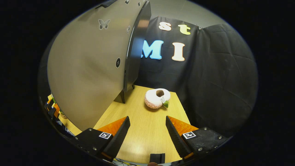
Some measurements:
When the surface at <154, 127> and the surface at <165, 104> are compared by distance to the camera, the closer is the surface at <154, 127>.
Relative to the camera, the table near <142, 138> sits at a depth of 23.8 cm.
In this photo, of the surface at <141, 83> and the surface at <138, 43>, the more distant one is the surface at <141, 83>.
